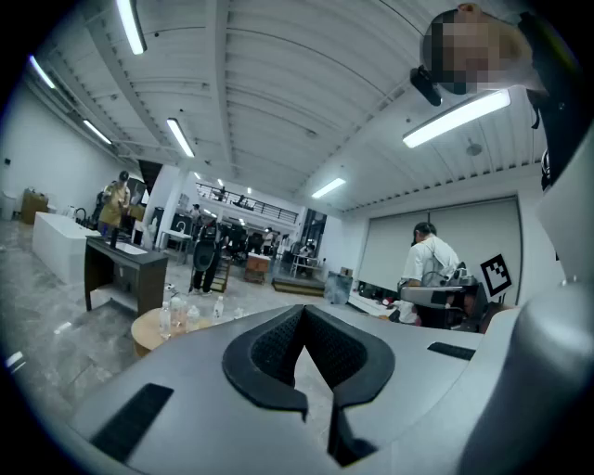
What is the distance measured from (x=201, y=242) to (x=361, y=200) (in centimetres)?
379.2

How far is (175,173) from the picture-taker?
3.221 metres

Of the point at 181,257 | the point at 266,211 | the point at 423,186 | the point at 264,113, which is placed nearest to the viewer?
the point at 264,113

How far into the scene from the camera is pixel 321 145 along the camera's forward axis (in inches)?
80.48

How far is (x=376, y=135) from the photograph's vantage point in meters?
1.443

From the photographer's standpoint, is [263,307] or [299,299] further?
[299,299]

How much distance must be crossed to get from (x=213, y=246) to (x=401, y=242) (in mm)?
3750

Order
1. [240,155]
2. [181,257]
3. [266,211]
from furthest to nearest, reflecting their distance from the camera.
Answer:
[266,211] > [181,257] > [240,155]

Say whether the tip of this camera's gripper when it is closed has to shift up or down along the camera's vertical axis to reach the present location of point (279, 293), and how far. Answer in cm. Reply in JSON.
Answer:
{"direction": "down", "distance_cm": 139.0}

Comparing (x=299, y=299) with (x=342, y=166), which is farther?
(x=299, y=299)

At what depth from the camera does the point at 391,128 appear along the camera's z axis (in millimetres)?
1319

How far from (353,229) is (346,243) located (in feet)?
1.601

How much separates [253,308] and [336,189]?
319.0 centimetres

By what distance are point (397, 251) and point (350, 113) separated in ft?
9.536

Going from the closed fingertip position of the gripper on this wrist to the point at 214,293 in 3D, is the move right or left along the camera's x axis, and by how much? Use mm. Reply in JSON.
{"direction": "left", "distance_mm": 1584}

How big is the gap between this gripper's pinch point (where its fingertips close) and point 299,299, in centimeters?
348.1

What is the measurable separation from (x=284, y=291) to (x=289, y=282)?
0.419 metres

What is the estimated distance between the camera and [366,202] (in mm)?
3645

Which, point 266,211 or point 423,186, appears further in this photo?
point 266,211

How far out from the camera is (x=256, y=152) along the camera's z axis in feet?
8.456

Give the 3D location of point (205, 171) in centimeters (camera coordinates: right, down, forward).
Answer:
(-272.7, -189.2, 338.9)

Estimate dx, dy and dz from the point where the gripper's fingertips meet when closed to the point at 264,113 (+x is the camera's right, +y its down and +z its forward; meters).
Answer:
(-0.506, -1.802, 1.472)

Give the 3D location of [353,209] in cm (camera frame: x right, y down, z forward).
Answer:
(171.2, -88.1, 431.7)

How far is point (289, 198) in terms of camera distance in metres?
4.265

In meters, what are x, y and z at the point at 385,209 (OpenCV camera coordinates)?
(2.149, -0.687, 3.175)

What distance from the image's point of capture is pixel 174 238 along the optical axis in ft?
9.786

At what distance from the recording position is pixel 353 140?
168.9 cm
